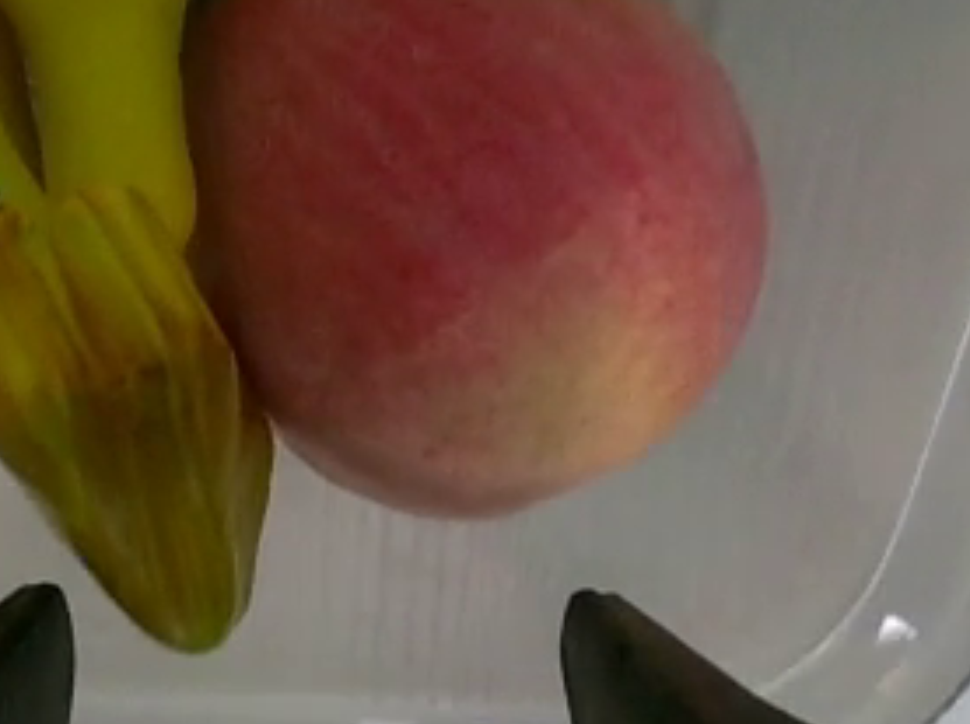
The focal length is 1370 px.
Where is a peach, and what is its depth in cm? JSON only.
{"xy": [463, 201], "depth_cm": 14.5}
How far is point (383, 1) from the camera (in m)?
0.151
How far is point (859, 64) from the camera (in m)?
0.214
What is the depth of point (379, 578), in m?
0.243
